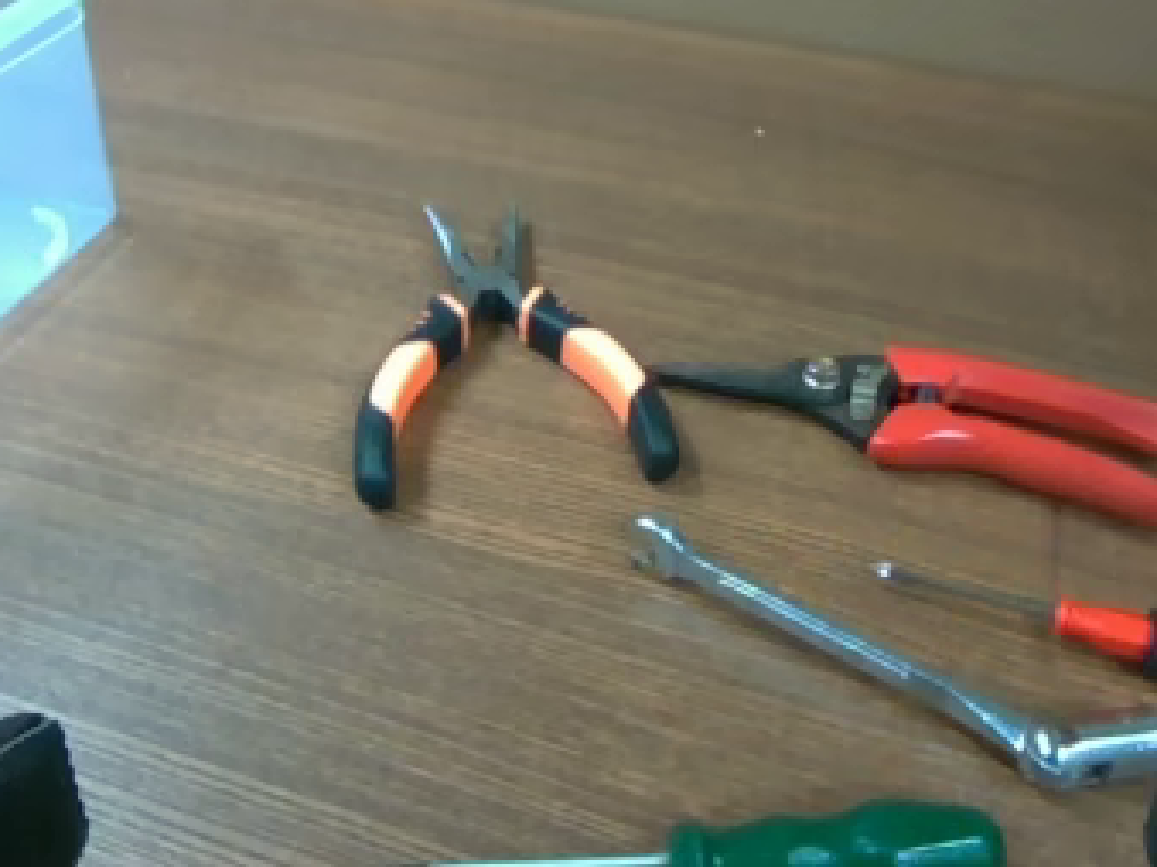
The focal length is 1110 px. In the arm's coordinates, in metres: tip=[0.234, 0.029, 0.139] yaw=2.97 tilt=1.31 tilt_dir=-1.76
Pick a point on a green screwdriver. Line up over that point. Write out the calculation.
Green screwdriver: at (725, 861)
Going straight down, the gripper lands: below the picture
Gap right in the picture ≈ 0.032 m
Gap up in the picture ≈ 0.064 m
Picture right, in the arm's axes = (cos(yaw), sin(yaw)) = (cos(2.97), sin(2.97)) = (-0.985, 0.171)
Picture up, in the arm's axes = (-sin(yaw), cos(yaw)) = (-0.171, -0.985)
Move = gap right * picture right + gap up * picture up = 0.032 * (-0.985, 0.171) + 0.064 * (-0.171, -0.985) = (-0.042, -0.058) m
Target = tip + move = (0.234, 0.029) + (-0.042, -0.058) = (0.192, -0.029) m
Distance to move = sqrt((-0.042)^2 + (-0.058)^2) = 0.072 m
Lined up before the move (within 0.02 m)? 0.072 >= 0.02, so no
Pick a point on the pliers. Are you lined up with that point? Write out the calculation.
Pliers: at (493, 302)
Going straight down, the gripper lands: below the picture
Gap right in the picture ≈ -0.037 m
Gap up in the picture ≈ 0.270 m
Picture right, in the arm's axes = (cos(yaw), sin(yaw)) = (cos(2.97), sin(2.97)) = (-0.985, 0.171)
Picture up, in the arm's axes = (-sin(yaw), cos(yaw)) = (-0.171, -0.985)
Move = gap right * picture right + gap up * picture up = -0.037 * (-0.985, 0.171) + 0.270 * (-0.171, -0.985) = (-0.010, -0.272) m
Target = tip + move = (0.234, 0.029) + (-0.010, -0.272) = (0.224, -0.243) m
Distance to move = sqrt((-0.010)^2 + (-0.272)^2) = 0.272 m
Lined up (within 0.02 m)? 0.272 >= 0.02, so no
